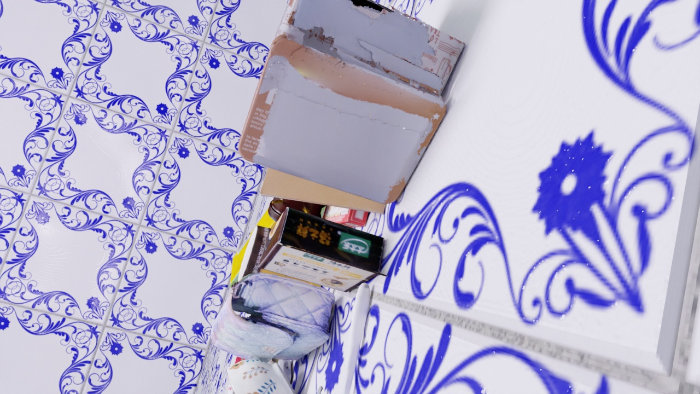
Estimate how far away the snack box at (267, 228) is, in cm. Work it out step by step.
Opposite edges: (229, 282), (323, 206)
True span ≈ 21.9 cm
Span in the image = √((323 − 229)² + (282 − 206)²) = 121 px
Focal length ≈ 500 px
Distance from the camera = focal length × true span / span in the image = 500 × 21.9 / 121 = 90.5 cm
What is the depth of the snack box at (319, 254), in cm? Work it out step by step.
Opposite edges: (270, 239), (381, 264)
True span ≈ 12.4 cm
Span in the image = √((381 − 270)² + (264 − 239)²) = 114 px
Distance from the camera = focal length × true span / span in the image = 500 × 12.4 / 114 = 54.4 cm
